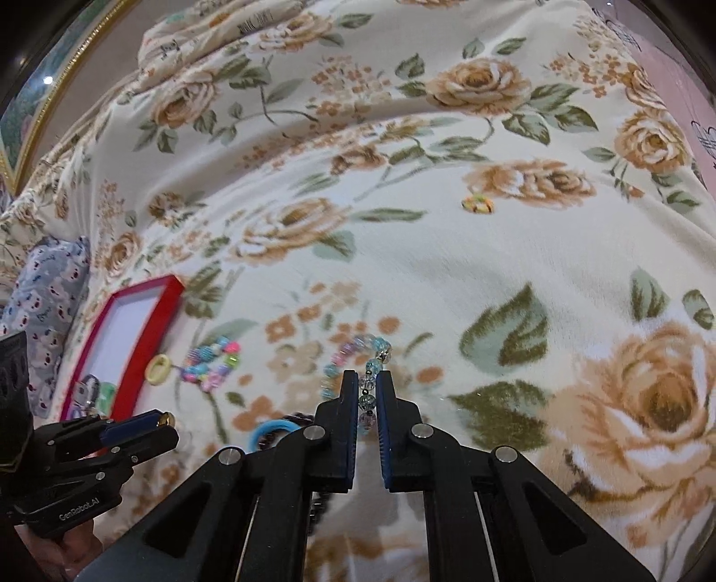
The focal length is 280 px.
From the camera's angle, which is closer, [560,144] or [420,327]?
[420,327]

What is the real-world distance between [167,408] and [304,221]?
23.7cm

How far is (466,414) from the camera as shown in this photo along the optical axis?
0.406 feet

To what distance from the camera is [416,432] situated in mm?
74

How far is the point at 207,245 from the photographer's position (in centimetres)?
35.5

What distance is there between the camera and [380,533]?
0.09 metres

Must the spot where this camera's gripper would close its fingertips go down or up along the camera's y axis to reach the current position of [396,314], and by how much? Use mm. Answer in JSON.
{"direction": "up", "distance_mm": 32}

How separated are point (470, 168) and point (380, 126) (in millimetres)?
209

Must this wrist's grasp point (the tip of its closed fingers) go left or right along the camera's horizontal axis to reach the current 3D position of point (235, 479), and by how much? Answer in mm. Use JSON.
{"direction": "left", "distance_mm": 32}

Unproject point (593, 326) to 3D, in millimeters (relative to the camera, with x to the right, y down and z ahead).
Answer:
(140, 12, 124)

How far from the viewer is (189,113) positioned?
37.3 cm

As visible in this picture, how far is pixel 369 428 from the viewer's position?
0.435 ft

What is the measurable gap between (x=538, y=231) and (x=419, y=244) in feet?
0.33

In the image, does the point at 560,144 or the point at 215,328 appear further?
the point at 560,144

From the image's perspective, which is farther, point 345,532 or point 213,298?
point 213,298

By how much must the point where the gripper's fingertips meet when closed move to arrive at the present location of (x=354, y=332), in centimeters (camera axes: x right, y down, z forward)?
(-0.7, -1.9, 5.3)

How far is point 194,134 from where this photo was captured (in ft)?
1.31

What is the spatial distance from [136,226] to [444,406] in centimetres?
71.6

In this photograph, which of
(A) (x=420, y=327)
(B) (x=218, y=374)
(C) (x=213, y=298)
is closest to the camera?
(A) (x=420, y=327)

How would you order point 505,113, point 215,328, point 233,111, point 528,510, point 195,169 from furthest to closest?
point 195,169 > point 233,111 > point 505,113 > point 215,328 > point 528,510

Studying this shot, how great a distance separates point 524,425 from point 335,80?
547 mm

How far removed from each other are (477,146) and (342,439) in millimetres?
390

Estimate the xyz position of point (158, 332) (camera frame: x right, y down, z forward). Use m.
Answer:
(-0.232, 0.029, 0.249)

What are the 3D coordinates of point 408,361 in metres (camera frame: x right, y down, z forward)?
(0.026, 0.031, 0.157)

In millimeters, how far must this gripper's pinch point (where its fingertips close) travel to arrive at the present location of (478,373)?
62

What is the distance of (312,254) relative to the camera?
0.25 metres

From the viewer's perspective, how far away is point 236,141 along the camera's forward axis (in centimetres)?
41.8
